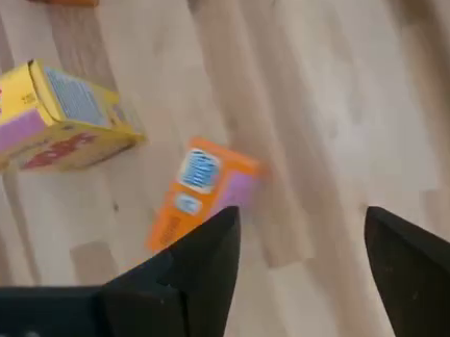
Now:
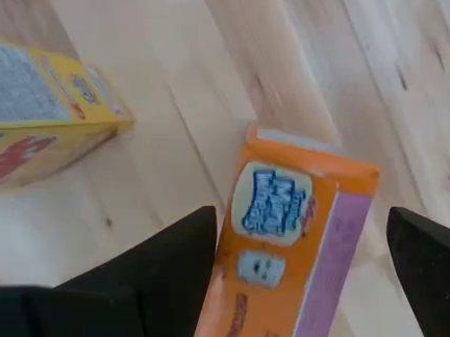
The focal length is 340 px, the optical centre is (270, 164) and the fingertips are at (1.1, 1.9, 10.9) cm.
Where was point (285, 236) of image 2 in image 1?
[204, 188]
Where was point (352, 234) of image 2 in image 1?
[244, 197]
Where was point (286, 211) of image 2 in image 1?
[206, 175]
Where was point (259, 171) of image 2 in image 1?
[196, 153]
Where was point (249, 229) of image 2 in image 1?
[185, 181]
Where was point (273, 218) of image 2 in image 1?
[199, 178]
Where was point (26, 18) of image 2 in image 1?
[91, 68]
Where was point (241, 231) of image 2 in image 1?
[181, 181]
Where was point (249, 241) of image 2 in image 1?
[184, 188]
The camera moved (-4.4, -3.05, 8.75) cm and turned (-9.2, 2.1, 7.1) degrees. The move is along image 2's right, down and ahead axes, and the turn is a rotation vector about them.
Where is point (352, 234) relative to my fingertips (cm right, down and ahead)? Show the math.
Same point in image 1: (244, 197)
Lens distortion: small
Corrected for the turn = (244, 197) rotated by (9.2, -2.1, -7.1) degrees = (232, 146)
Parallax in x = 232 - 352 = -120 px
Pixels from centre = 232 - 270 = -38 px
Depth = (focal length * move right - pixels from centre * move ahead) / parallax = (340 * (-4.4) - (-38) * 8.75) / (-120) = (-1496 - (-332.5)) / (-120) = -1163.5 / (-120) = 9.7 cm
Right of the camera = (x - centre x) * depth / focal length = (352 - 270) * 9.7 / 340 = 2.3 cm
Down from the camera = (y - centre y) * depth / focal length = (234 - 164) * 9.7 / 340 = 2.0 cm
From the fingertips = (right, down, depth) - fingertips = (2.3, 2.0, 9.7) - (1.1, 1.9, 10.9) = (1.2, 0.1, -1.2) cm
Is that point where the fingertips would close? yes
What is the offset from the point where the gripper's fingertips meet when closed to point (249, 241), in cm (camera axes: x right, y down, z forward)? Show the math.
Same point in image 1: (184, 188)
Lens distortion: small
Corrected for the turn = (184, 188) rotated by (9.2, -2.1, -7.1) degrees = (171, 145)
Parallax in y = 145 - 241 = -96 px
Pixels from centre = 145 - 164 = -19 px
Depth = (focal length * move down - pixels from centre * move ahead) / parallax = (340 * (-3.05) - (-19) * 8.75) / (-96) = (-1037 - (-166.25)) / (-96) = -870.75 / (-96) = 9.1 cm
Right of the camera = (x - centre x) * depth / focal length = (249 - 270) * 9.1 / 340 = -0.6 cm
Down from the camera = (y - centre y) * depth / focal length = (241 - 164) * 9.1 / 340 = 2.1 cm
From the fingertips = (right, down, depth) - fingertips = (-0.6, 2.1, 9.1) - (1.1, 1.9, 10.9) = (-1.7, 0.2, -1.8) cm
Is that point where the fingertips would close? yes
